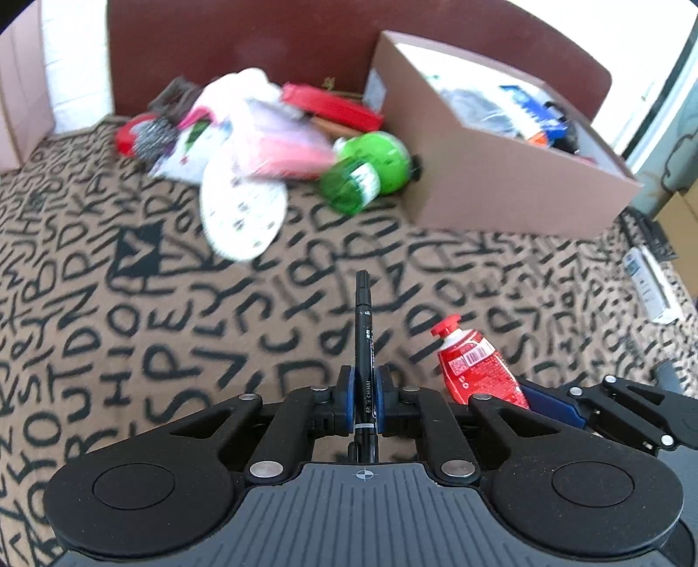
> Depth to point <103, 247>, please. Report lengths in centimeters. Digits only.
19.9
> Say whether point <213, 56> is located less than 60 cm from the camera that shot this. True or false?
true
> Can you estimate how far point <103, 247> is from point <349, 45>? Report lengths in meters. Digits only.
0.373
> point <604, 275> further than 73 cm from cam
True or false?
false
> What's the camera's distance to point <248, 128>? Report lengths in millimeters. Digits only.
230
